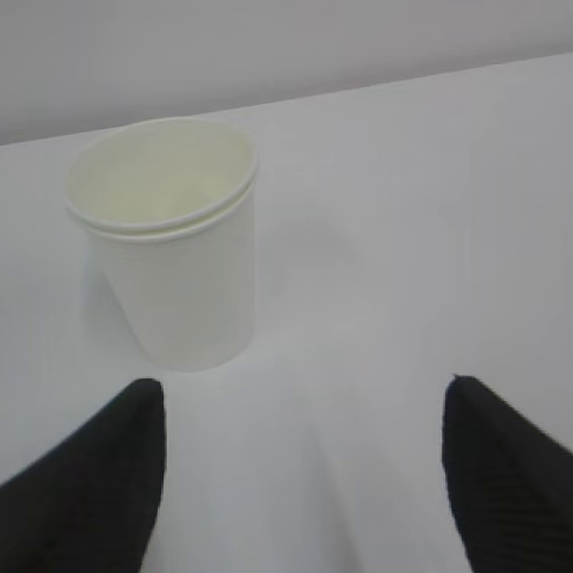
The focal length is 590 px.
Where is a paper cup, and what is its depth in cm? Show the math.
Position in the image: (159, 193)
Endpoints: (158, 363), (162, 119)
Apparent span = sqrt((162 - 158)^2 + (363 - 119)^2) = 244 px
Real span ≈ 10.1 cm
Depth = focal length * real span / apparent span = 590 * 10.1 / 244 = 24.4 cm
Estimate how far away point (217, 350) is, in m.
0.24
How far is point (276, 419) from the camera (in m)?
0.23
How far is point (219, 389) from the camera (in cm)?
24.2
